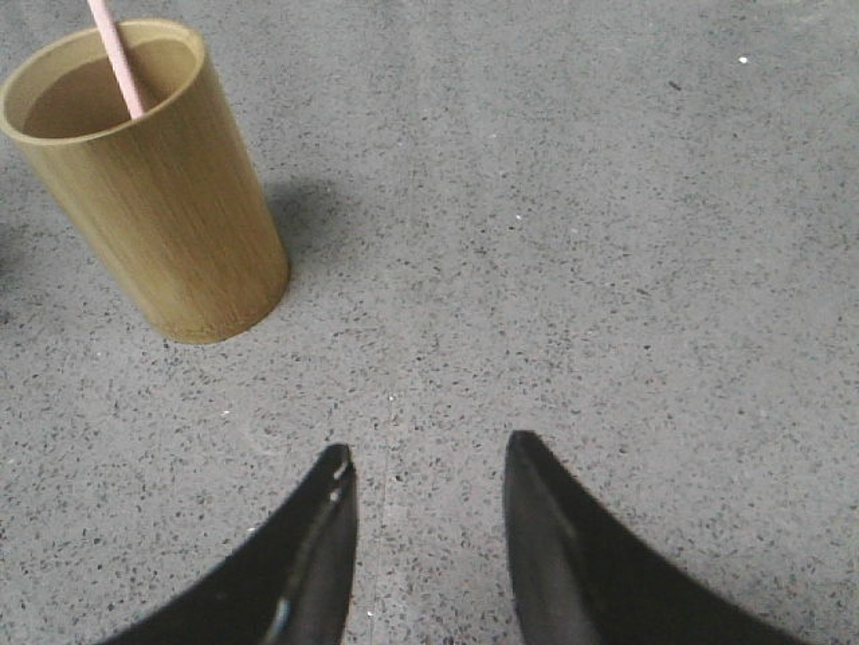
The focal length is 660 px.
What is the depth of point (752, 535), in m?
0.256
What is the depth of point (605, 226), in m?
0.360
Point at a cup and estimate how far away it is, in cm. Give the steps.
Location: (159, 188)
Edges: (83, 235), (234, 121)
Size in the image = sqrt((234 - 83)^2 + (235 - 121)^2) = 189 px
Physical size ≈ 7.7 cm
Depth = focal length * physical size / size in the image = 660 * 7.7 / 189 = 26.9 cm
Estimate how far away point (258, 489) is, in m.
0.285
